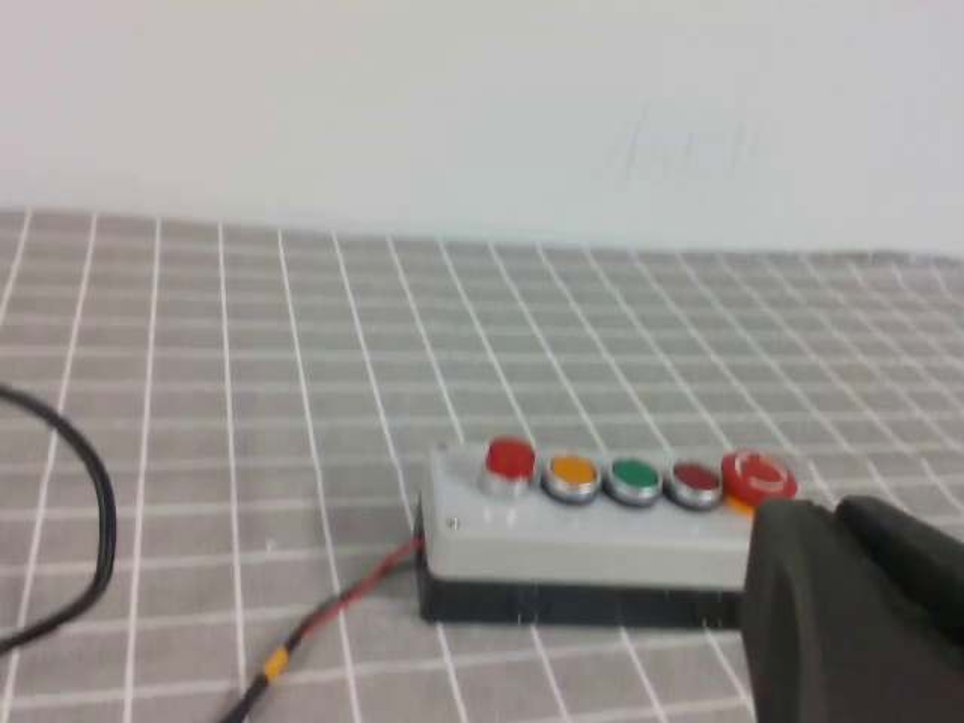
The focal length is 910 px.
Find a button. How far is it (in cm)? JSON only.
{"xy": [634, 482], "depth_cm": 45.5}
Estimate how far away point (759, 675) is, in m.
0.11
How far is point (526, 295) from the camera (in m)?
0.77
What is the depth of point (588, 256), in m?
0.85
